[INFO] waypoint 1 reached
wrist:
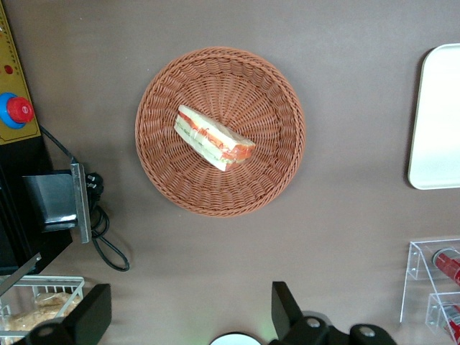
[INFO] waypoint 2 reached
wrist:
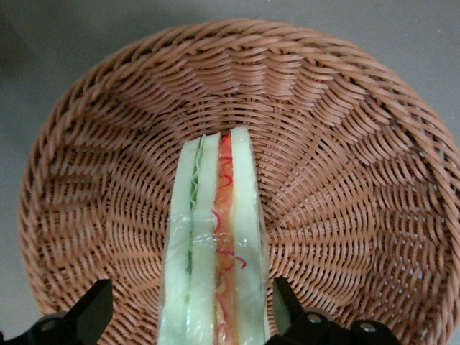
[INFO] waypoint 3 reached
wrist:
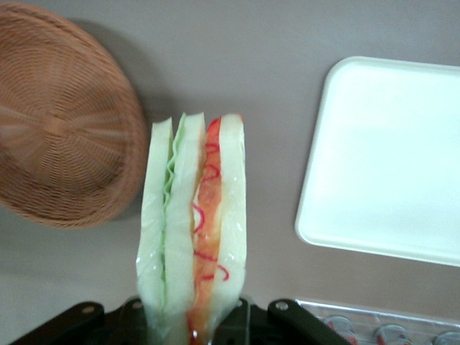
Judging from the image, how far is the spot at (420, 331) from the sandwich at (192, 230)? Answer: 0.540 m.
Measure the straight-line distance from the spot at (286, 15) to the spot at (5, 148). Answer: 0.450 m.
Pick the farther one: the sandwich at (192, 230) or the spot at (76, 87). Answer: The spot at (76, 87).
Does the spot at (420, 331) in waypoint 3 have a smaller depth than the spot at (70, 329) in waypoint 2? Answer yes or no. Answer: No.
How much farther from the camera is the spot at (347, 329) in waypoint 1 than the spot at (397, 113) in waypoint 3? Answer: 0.322 m.
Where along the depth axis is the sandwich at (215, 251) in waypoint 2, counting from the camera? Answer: 0.142 m.
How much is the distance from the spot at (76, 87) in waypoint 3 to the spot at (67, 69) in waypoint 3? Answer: 0.025 m.
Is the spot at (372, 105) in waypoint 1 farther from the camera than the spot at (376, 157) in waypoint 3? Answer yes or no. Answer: Yes.
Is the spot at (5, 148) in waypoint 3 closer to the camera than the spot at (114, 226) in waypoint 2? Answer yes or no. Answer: No.
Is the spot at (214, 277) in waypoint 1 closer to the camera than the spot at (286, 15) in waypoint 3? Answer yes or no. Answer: No.
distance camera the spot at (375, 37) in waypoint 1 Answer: 0.484 m.
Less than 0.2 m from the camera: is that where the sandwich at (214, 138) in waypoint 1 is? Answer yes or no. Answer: No.
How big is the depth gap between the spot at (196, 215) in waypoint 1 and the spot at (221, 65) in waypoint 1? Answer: 0.117 m.
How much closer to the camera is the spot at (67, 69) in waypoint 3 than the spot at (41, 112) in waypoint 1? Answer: 0.153 m.
